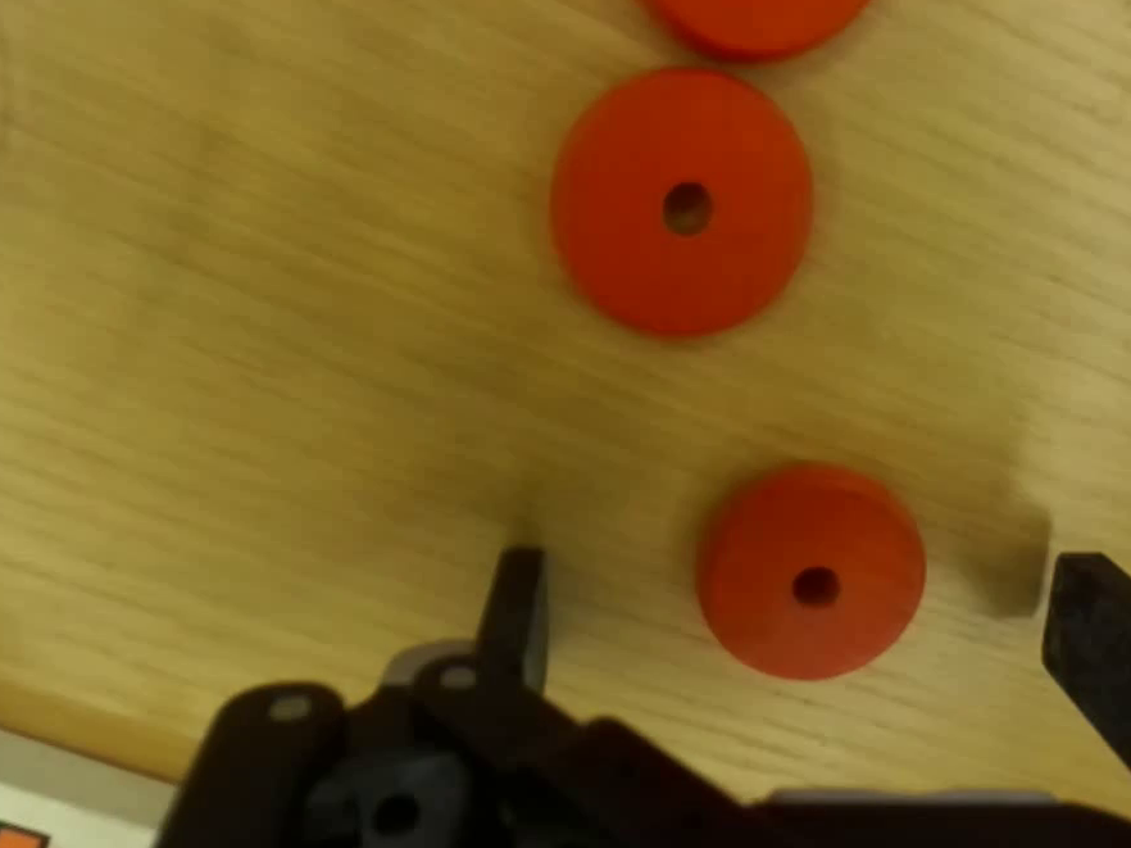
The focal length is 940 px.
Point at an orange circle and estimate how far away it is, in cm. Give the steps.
Position in the image: (685, 143)
Endpoints: (682, 69), (682, 336)
Size in the image = 336 - 69 = 267 px
True size ~ 3.6 cm
Distance from the camera = focal length * true size / size in the image = 940 * 3.6 / 267 = 12.7 cm
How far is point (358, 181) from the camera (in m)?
0.13
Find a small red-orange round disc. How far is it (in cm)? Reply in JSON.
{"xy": [748, 23], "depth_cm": 12.3}
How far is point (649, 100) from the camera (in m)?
0.12
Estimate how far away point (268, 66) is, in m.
0.13
